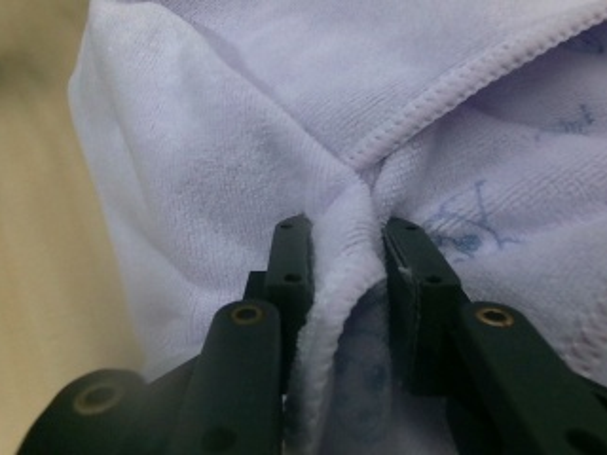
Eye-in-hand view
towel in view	YES
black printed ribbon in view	NO
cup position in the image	not in this picture
